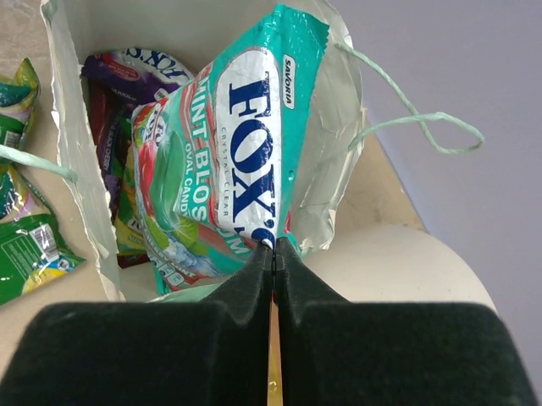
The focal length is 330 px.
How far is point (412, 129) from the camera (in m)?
0.501
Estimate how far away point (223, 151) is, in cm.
14.5
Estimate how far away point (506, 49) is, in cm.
35.3
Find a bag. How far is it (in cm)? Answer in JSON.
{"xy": [192, 31], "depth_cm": 27.1}
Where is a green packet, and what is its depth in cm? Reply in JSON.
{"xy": [36, 255], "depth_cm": 32.9}
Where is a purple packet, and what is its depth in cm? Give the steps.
Pixel: (141, 76)
Edge pixels: (119, 96), (152, 51)
Size in the image = sqrt((152 - 119)**2 + (96 - 51)**2) = 56 px
True size ~ 5.1 cm
Depth = focal length * true size / size in the image = 330 * 5.1 / 56 = 30.1 cm
